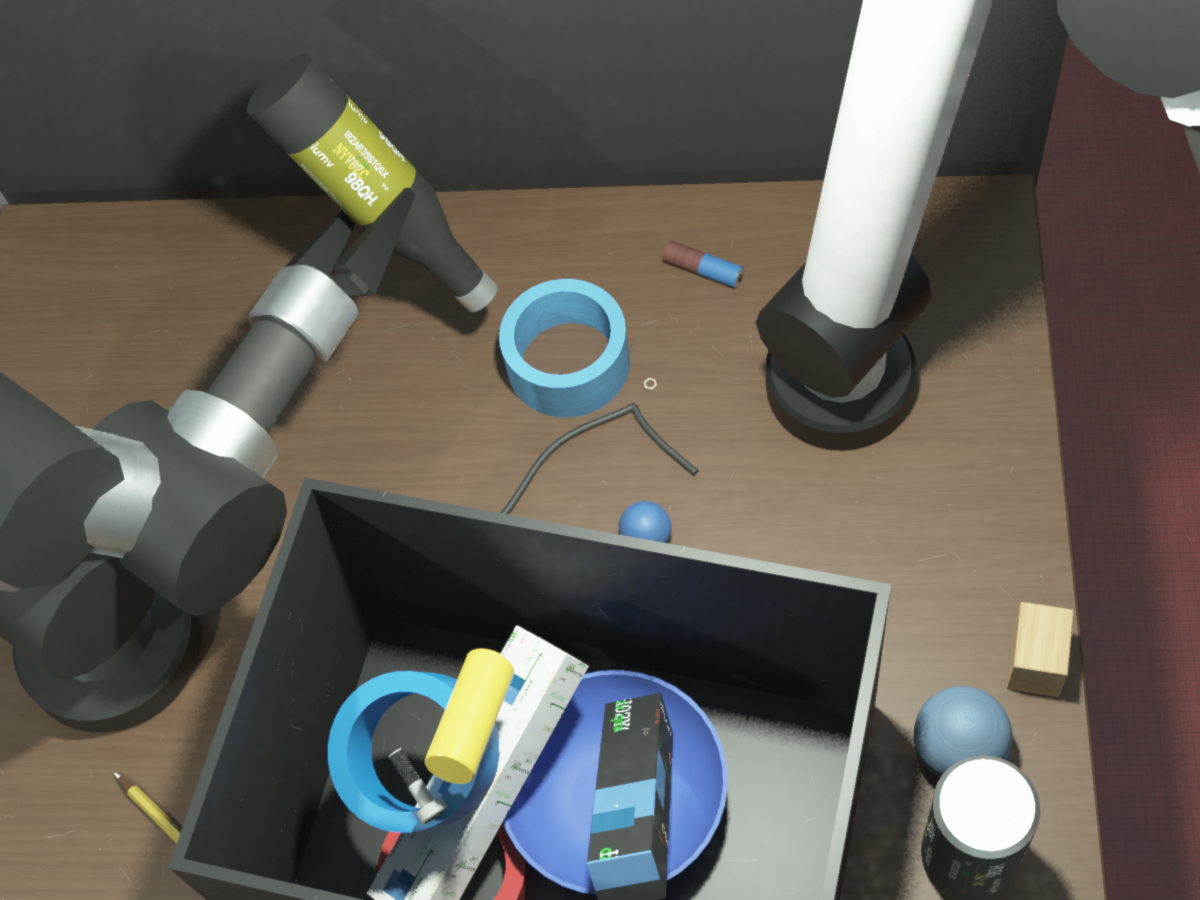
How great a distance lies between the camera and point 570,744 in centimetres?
127.3

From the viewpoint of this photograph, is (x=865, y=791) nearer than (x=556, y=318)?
Yes

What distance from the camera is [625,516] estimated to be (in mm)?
1328

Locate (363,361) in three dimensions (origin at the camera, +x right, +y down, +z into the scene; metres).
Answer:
(-0.192, -0.072, 1.452)

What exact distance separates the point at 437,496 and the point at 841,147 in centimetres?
46.5

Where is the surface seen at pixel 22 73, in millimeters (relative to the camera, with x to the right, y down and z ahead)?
(-464, -303, 1438)

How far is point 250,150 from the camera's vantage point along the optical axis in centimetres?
152.0

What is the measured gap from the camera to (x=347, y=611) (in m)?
1.27

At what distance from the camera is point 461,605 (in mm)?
1279

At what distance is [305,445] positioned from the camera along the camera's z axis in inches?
55.94

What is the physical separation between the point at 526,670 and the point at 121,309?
1.757 feet

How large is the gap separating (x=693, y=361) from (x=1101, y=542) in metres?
0.82

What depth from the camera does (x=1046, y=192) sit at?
2274 millimetres

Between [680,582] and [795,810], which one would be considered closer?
[680,582]

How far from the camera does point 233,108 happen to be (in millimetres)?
1470

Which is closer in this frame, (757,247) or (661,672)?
(661,672)

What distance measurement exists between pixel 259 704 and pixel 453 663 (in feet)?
0.73
